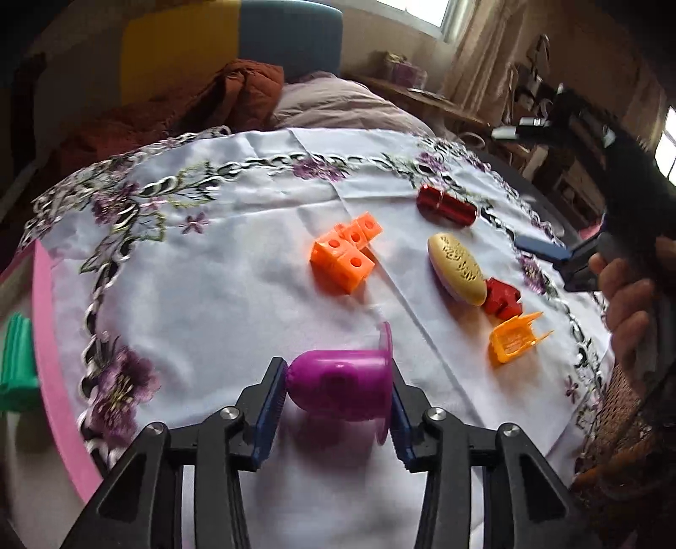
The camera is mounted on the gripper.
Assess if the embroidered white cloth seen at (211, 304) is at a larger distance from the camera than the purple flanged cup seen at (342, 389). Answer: Yes
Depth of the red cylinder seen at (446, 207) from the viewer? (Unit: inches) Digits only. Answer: 9.9
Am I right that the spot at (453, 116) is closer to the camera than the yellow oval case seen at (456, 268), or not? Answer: No
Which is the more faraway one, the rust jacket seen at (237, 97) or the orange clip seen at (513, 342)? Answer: rust jacket
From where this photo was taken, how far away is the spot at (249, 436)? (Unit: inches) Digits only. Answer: 2.7
